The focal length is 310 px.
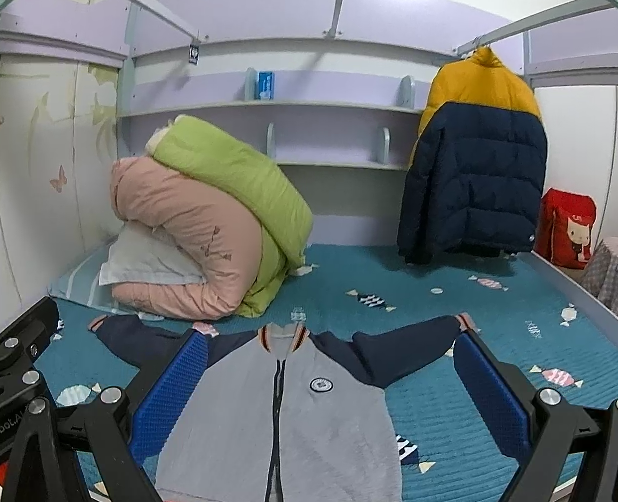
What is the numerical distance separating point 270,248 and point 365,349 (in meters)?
0.399

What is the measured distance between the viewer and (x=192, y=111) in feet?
3.723

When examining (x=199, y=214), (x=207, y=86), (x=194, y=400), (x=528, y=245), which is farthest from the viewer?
(x=207, y=86)

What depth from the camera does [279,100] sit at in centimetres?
105.6

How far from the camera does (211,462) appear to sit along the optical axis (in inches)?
16.62

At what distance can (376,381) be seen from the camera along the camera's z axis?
24.84 inches

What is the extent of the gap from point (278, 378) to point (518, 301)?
2.867 feet

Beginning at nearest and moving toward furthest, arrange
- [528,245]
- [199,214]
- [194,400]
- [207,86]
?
[194,400] < [199,214] < [528,245] < [207,86]

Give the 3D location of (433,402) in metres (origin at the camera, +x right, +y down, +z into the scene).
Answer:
(0.265, 0.330, 0.568)

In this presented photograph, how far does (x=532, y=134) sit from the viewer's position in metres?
0.816

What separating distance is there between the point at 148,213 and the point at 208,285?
270mm

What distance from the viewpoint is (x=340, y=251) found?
1318 mm

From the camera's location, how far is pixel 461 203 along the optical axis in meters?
0.975

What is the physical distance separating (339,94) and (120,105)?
3.249 ft

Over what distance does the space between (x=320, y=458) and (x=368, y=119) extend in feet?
3.828

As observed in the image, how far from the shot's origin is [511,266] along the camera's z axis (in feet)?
3.817

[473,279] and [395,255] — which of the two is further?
[395,255]

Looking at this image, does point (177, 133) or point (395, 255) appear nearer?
point (177, 133)

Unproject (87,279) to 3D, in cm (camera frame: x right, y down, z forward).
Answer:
(-75.4, 9.7, 84.2)

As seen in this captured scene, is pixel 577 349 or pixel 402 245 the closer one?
pixel 577 349

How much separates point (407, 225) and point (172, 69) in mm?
1216

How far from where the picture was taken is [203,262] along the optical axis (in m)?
0.799

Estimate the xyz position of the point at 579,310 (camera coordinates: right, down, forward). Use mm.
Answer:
(1002, 227, 793)
